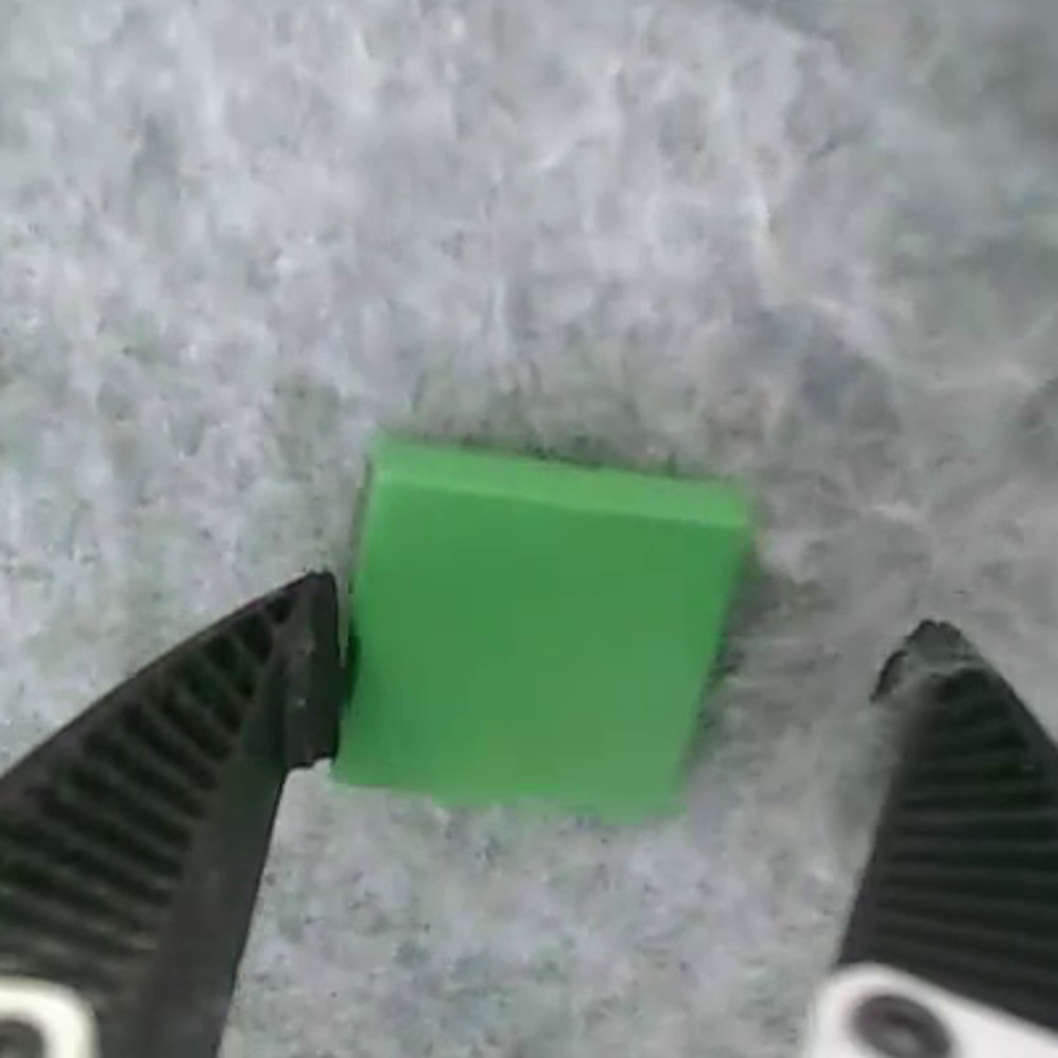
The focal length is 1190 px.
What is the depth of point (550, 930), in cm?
13.6
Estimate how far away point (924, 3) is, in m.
0.104
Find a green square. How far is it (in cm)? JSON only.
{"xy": [536, 621], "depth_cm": 11.3}
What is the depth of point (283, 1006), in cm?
14.0
